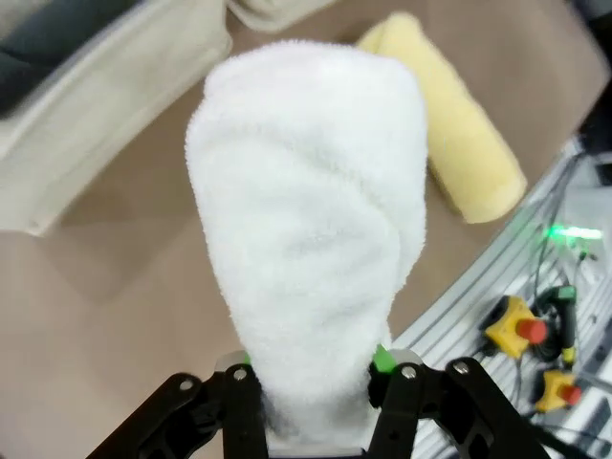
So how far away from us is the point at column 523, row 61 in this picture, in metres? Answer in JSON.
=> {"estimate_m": 0.384}
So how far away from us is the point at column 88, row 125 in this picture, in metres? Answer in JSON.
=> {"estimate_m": 0.207}
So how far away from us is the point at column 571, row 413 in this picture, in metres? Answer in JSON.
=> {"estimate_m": 0.538}
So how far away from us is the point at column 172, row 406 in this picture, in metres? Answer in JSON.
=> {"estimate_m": 0.090}
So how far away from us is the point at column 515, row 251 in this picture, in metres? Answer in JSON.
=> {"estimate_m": 0.545}
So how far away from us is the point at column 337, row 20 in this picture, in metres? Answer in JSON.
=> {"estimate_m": 0.334}
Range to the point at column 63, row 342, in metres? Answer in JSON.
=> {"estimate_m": 0.293}
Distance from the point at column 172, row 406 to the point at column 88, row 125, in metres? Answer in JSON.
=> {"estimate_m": 0.210}
